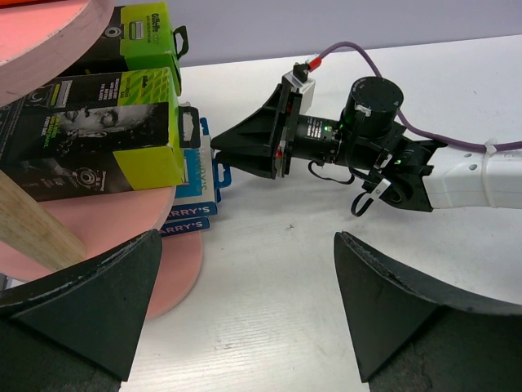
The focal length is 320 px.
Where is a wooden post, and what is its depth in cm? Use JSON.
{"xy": [29, 229], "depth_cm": 19.4}
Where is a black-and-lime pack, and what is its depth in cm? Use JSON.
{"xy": [86, 135], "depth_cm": 24.9}
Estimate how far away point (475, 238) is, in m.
0.477
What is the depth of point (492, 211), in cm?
50.2
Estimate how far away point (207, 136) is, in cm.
45.2
